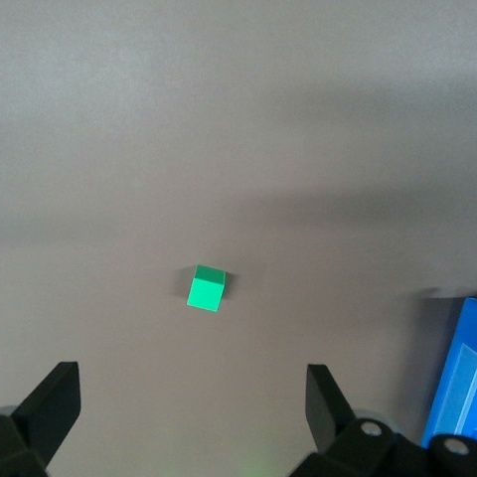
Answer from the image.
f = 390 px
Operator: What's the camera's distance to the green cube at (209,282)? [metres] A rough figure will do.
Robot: Approx. 0.42 m
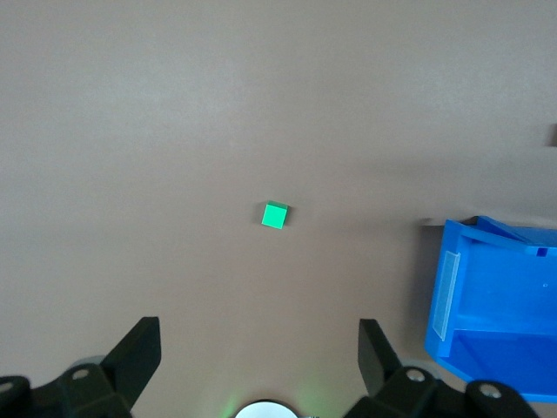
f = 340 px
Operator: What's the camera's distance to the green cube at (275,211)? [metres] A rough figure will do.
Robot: Approx. 0.56 m
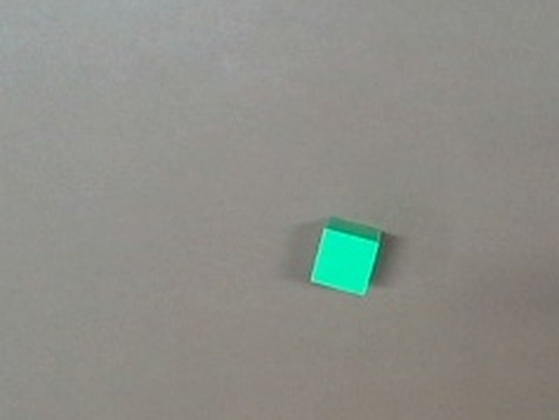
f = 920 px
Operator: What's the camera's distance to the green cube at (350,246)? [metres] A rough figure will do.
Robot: Approx. 0.56 m
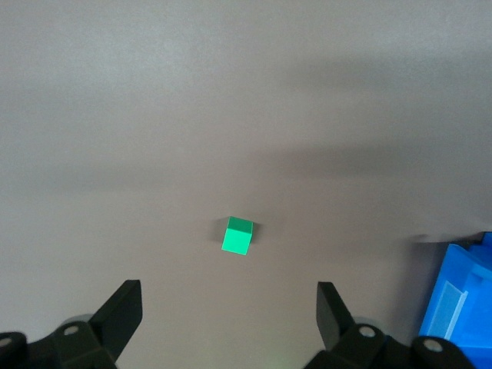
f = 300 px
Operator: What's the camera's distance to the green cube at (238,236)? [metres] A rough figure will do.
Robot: Approx. 0.40 m
